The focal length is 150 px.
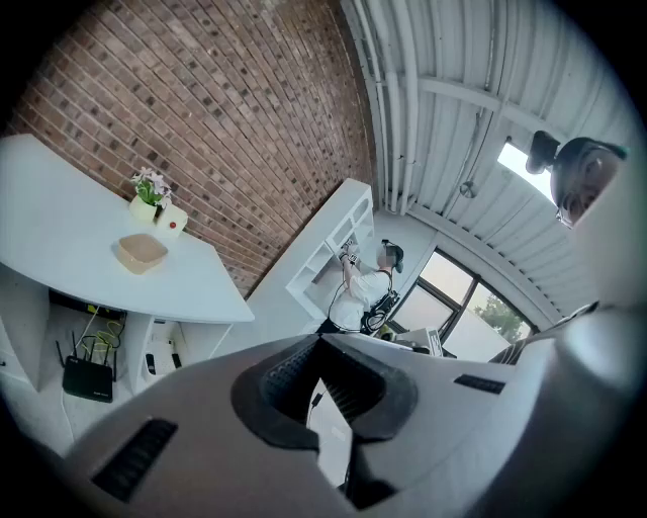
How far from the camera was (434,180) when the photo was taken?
154.1cm

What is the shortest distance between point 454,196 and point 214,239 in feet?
8.081

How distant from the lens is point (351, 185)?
1235 millimetres

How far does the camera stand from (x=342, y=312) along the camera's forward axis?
1.077 meters

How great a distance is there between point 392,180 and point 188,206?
6.268ft

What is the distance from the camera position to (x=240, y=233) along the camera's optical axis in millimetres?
915

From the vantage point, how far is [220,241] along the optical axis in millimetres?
840

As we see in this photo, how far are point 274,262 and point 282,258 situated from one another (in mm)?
131

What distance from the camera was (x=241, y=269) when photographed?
1.072 meters

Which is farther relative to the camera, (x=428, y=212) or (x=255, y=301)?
(x=428, y=212)

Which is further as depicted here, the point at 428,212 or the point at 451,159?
the point at 428,212

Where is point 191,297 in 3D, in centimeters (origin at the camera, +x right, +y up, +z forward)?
(-38.4, -11.7, 36.5)

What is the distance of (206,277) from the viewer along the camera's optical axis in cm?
50.5

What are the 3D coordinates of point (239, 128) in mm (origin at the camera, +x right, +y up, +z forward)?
(-408, 640, 566)

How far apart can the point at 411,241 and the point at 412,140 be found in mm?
1369

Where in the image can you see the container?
(140, 252)

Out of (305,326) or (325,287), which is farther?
(325,287)

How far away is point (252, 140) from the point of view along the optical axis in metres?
0.647
